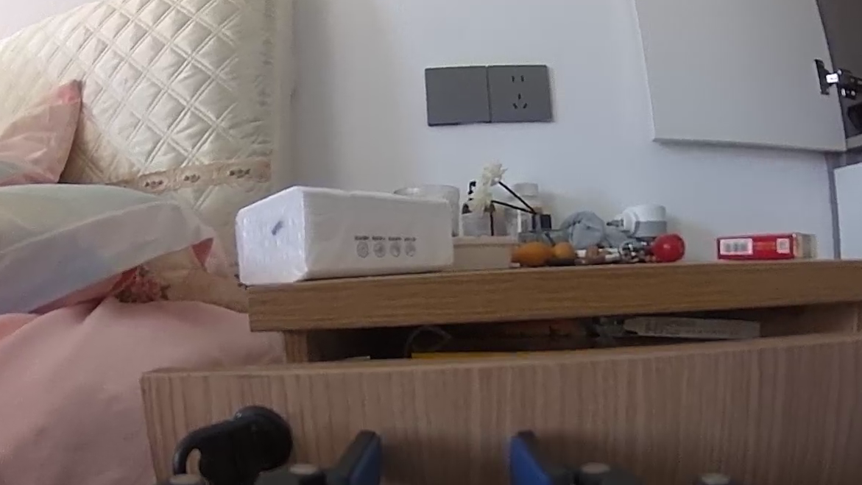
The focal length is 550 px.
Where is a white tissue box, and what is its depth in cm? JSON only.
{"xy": [304, 232], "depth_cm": 30.6}
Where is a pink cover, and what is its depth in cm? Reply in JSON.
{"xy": [9, 431], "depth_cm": 17.4}
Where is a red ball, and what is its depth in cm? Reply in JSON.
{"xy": [668, 249], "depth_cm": 48.8}
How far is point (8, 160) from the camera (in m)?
0.424
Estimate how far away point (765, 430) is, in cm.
15.2
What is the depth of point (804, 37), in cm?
64.5
